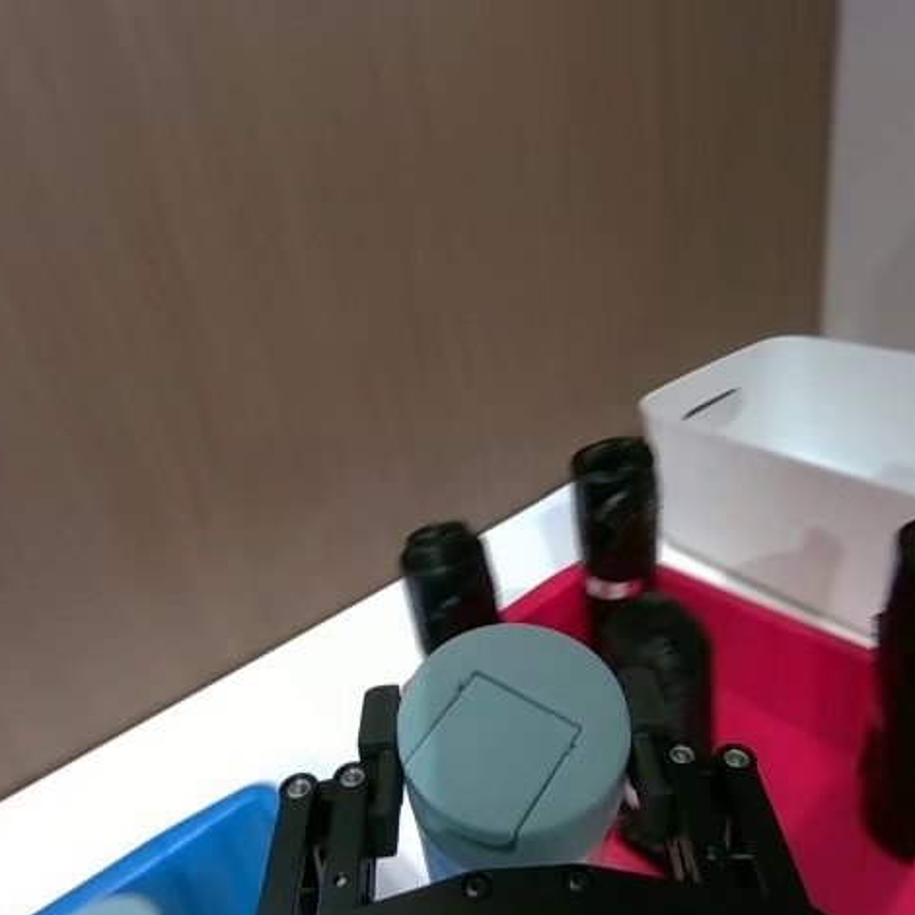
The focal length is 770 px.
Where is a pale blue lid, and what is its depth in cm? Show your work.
Pixel: (501, 750)
Edge pixels: (400, 756), (629, 735)
Span in pixels = √((629 − 400)² + (756 − 735)²) = 230 px
Actual span ≈ 4.9 cm
Distance = focal length × actual span ÷ span in pixels = 770 × 4.9 ÷ 230 = 16.4 cm
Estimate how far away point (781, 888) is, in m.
0.14
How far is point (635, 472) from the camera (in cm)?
38.5
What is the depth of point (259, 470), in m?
0.52
